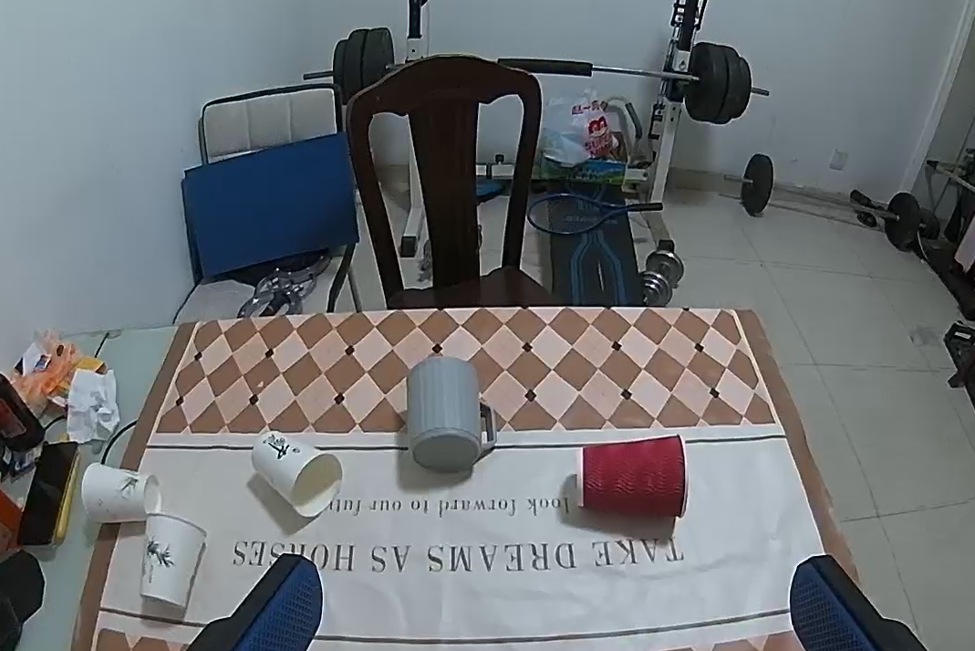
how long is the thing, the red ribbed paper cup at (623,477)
10.8 cm

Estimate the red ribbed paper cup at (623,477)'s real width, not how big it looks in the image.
7.4 cm

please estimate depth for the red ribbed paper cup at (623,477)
55.7 cm

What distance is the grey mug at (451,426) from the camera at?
56.9 cm

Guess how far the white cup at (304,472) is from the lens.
53.7 cm

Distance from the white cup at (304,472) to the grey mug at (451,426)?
16.3 cm

